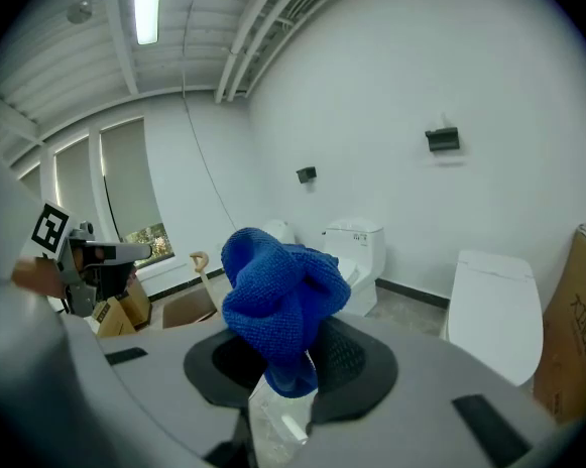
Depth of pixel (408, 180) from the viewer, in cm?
Around 77.2 centimeters
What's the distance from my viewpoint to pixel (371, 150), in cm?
Around 89.8 centimeters
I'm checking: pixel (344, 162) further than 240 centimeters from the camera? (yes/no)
No
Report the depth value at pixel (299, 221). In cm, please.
Around 186.9 centimeters
